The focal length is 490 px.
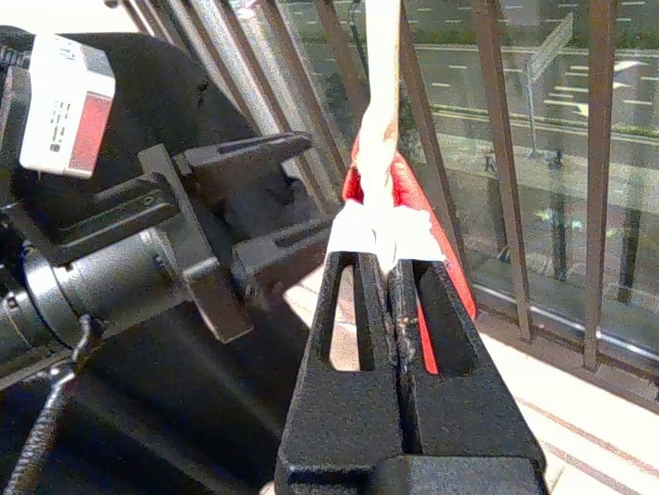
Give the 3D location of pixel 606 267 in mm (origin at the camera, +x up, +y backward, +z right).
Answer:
(-31, -729, 418)

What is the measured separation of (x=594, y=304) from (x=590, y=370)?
17.8 cm

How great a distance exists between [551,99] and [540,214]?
21.1cm

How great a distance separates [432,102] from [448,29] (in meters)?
0.134

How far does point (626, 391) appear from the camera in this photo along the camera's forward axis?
0.831 meters

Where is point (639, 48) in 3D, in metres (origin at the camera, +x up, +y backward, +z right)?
(0.201, -0.484, 0.314)

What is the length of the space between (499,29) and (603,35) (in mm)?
124

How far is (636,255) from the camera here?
0.676 meters

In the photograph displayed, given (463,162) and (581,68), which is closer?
(581,68)

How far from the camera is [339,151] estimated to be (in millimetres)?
1026

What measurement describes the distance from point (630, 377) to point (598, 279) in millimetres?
236

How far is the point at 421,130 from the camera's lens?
79.4 cm

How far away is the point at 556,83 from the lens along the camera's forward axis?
1.906ft

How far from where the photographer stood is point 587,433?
0.854 meters

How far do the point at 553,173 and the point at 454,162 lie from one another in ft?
0.571

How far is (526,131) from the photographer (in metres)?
0.663

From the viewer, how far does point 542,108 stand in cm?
62.0

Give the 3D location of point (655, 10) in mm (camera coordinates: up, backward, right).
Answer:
(223, -449, 307)

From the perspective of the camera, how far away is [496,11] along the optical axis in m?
0.566

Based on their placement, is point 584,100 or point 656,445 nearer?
point 584,100

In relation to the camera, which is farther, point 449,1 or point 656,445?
point 656,445
